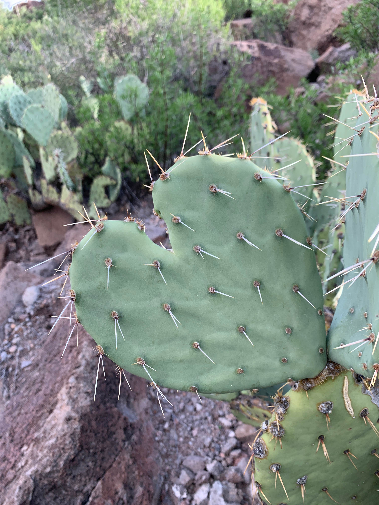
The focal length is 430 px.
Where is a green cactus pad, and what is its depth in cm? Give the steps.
Position in the image: (195, 277)
Opposite edges: (69, 271), (320, 294)
Size in pixels = √((320 − 69)² + (294 − 271)²) = 252 px
Physical size ≈ 21.0 cm
Distance from the camera = focal length × physical size / size in pixels = 430 × 21.0 / 252 = 35.8 cm
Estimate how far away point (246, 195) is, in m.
0.355
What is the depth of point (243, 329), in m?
0.361
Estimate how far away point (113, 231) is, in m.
0.353
